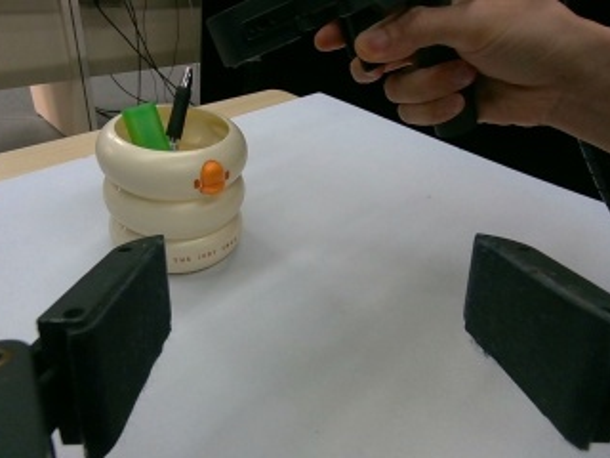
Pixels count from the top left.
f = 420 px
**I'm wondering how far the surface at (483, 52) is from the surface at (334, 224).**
That's roughly 21.0 cm.

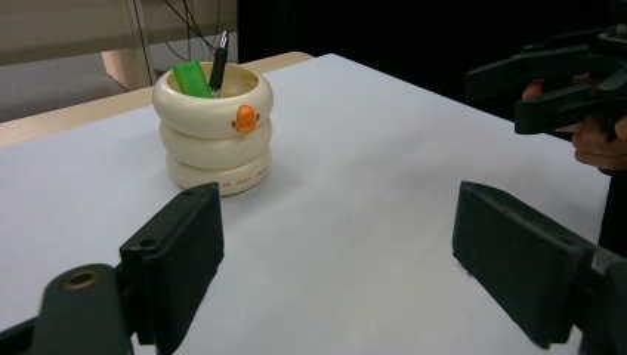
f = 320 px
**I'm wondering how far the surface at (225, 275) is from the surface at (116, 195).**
That's roughly 13.8 cm.

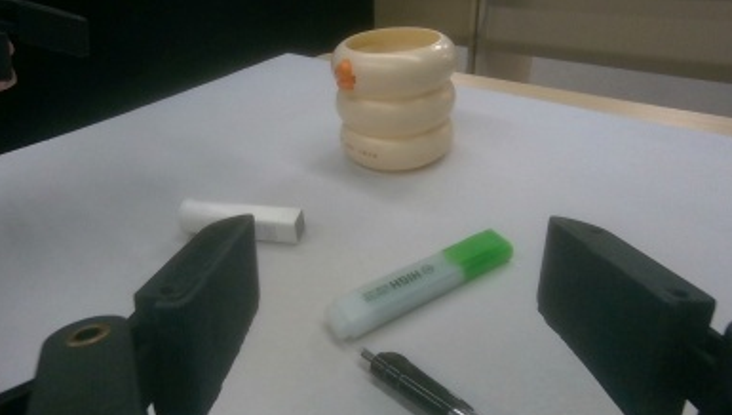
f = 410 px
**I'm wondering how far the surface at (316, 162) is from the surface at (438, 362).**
That's roughly 22.9 cm.

